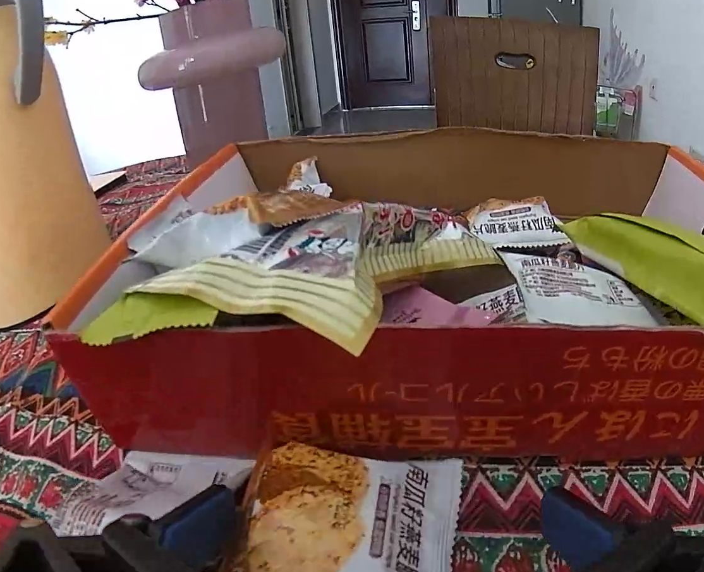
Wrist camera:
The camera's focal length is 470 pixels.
- the spot at pixel (679, 91) depth value: 1214 millimeters
- the spot at pixel (399, 501) depth estimate: 124 millimeters
- more distant of the spot at pixel (316, 444) / the spot at pixel (91, 73): The spot at pixel (91, 73)
